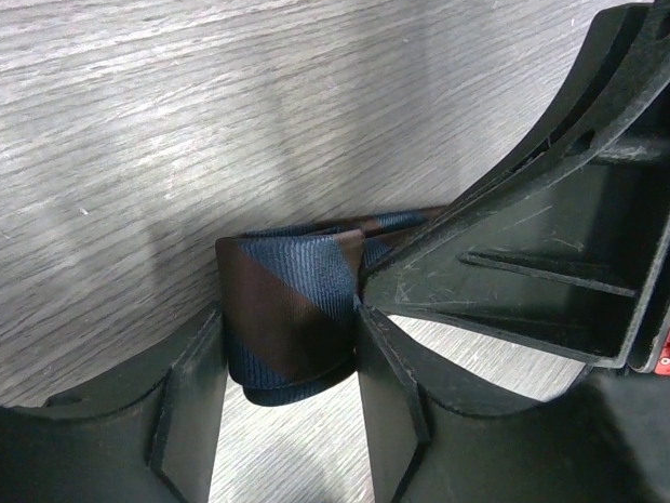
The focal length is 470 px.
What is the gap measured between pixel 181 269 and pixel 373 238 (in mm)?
77

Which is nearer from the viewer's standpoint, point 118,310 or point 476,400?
point 476,400

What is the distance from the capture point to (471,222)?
0.15m

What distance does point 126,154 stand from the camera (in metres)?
0.12

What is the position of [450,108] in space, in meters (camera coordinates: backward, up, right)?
(-0.221, 0.066, 0.053)

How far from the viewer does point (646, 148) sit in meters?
0.13

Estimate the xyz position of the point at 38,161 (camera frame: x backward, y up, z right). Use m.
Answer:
(-0.106, 0.022, -0.071)

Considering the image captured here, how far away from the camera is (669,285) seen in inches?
5.15

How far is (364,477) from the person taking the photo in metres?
0.23

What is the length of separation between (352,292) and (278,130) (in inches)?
2.33

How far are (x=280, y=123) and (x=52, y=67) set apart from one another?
0.07 m

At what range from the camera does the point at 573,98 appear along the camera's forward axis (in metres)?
0.15

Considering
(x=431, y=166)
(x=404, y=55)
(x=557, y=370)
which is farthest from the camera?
(x=557, y=370)

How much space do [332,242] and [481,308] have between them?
5.9 cm

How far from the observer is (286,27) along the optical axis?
0.15 metres

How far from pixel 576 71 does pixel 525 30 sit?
0.392ft

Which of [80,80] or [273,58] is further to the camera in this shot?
[273,58]

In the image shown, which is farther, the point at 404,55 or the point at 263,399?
the point at 404,55

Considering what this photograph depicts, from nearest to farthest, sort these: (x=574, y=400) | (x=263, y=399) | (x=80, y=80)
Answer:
(x=574, y=400), (x=80, y=80), (x=263, y=399)

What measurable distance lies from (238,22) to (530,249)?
113 mm

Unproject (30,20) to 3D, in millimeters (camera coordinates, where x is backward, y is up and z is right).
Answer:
(-100, 53, -69)

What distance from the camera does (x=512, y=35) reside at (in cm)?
25.0

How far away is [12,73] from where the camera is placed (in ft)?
0.33
